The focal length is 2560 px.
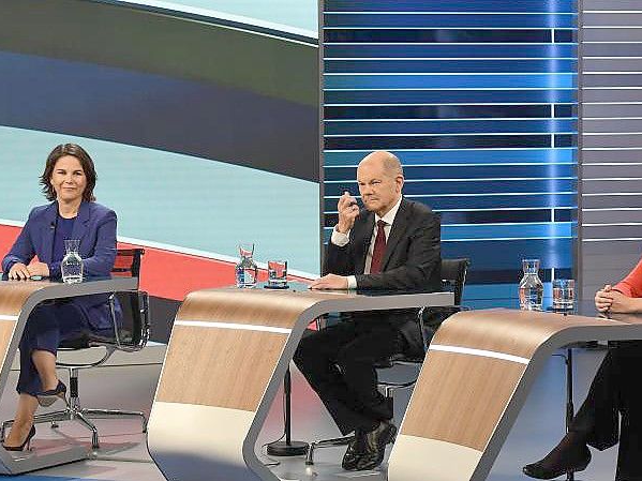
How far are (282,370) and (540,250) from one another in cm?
773

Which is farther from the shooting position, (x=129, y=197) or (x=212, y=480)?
(x=129, y=197)

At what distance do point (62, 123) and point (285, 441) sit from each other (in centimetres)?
508

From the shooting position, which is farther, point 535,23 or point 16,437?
point 535,23

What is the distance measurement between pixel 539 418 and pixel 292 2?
164 inches

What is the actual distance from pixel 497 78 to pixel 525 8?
484mm

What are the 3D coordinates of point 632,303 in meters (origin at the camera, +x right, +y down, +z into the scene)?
(0.99, 0.20, 8.17)

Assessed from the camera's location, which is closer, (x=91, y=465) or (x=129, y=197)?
(x=91, y=465)

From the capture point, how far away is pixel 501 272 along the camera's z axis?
1610 centimetres

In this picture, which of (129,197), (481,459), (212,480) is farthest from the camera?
(129,197)

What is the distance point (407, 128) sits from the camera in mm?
15839

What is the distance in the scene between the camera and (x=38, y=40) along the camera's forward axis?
49.9 ft

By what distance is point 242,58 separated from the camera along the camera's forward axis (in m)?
15.5

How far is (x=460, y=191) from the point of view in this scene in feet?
52.6

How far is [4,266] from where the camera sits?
35.9 feet

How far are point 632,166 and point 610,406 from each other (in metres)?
7.83

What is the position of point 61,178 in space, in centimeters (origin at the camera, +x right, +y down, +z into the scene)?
(-112, -27, 1102)

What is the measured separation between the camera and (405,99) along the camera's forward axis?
1581 cm

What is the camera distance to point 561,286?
829 cm

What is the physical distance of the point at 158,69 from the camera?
1546 cm

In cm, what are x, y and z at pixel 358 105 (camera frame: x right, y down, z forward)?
(23, -83, 1565)

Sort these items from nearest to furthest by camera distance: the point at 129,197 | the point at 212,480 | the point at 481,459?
the point at 481,459 → the point at 212,480 → the point at 129,197

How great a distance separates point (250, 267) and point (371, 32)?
5.87 meters
